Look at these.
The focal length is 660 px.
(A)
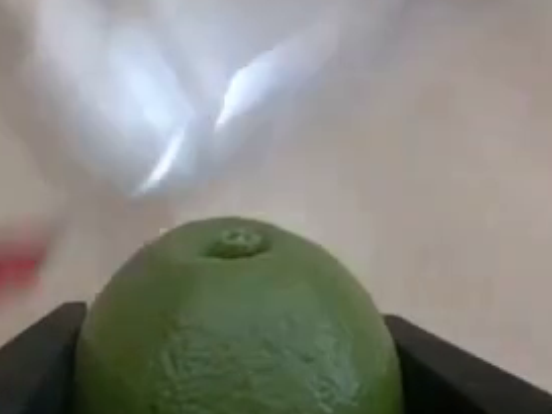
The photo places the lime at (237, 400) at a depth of seventy-five millimetres.
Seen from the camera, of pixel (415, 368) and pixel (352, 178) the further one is pixel (352, 178).
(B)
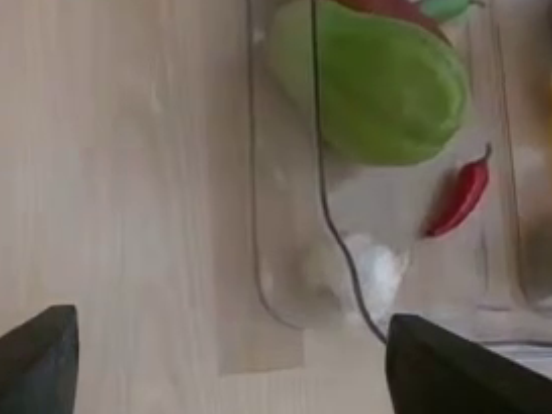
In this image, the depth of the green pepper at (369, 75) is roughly three hundred twenty-four millimetres.
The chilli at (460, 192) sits three hundred ninety-eight millimetres from the camera.
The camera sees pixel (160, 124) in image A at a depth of two hundred seventy millimetres.
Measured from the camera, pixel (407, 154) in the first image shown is two hundred eighty-eight millimetres away.
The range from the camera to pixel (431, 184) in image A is two hundred eighty-eight millimetres.
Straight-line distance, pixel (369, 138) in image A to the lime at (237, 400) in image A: two hundred twenty-one millimetres.
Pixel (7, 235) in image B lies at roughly two hundred ninety-one millimetres from the camera.
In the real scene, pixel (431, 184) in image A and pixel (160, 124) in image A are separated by one hundred seventeen millimetres, point to point.
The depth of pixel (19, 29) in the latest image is three hundred eight millimetres.
